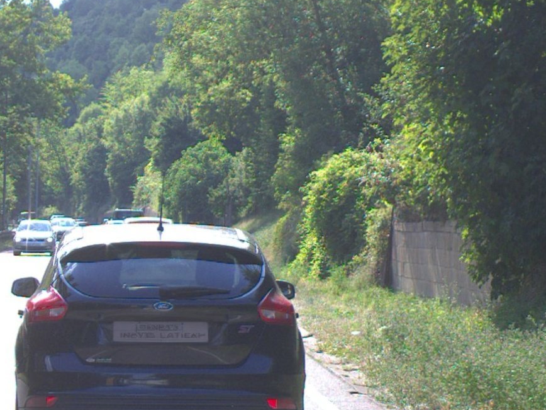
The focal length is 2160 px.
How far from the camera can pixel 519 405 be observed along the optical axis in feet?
50.7

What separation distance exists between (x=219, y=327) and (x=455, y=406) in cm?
520

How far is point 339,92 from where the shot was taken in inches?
2441

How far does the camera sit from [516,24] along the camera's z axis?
26868mm

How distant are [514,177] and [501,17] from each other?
311cm

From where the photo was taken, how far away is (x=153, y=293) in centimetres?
1240

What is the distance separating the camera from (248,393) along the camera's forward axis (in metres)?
12.4

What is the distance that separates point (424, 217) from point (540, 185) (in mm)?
13132

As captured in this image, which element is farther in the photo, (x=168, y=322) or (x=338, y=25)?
(x=338, y=25)

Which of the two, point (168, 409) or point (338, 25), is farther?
point (338, 25)

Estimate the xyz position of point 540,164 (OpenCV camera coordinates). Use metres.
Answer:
(2.98, -0.45, 24.29)

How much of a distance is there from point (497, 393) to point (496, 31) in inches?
339

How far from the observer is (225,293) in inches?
495

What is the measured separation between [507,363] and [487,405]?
136 cm

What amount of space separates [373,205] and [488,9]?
1880cm

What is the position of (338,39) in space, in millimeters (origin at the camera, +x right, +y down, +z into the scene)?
(1901, -4747, 62672)

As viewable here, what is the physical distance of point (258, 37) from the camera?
62.4 metres

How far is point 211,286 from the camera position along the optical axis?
12484mm

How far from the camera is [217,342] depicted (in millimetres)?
12475

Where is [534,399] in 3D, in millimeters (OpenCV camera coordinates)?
(1808, 1338, 15006)
